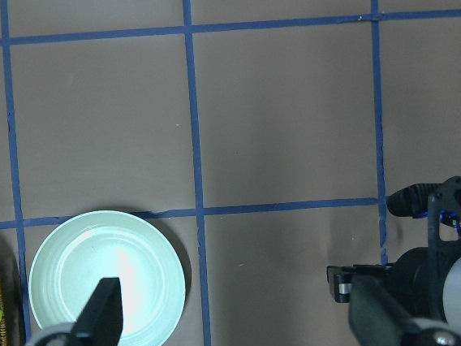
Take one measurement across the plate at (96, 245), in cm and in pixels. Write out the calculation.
Actual size: about 19.7 cm
Edge pixels: (41, 246), (178, 319)
Apparent size = sqrt((178 - 41)^2 + (319 - 246)^2) = 155 px
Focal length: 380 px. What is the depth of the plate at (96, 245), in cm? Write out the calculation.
Distance from the camera = focal length * actual size / apparent size = 380 * 19.7 / 155 = 48.3 cm
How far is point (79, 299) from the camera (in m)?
0.498
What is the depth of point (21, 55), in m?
0.494
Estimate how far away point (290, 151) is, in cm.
49.6
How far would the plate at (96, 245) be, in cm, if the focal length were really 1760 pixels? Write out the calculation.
Distance from the camera = focal length * actual size / apparent size = 1760 * 19.7 / 155 = 223.7 cm
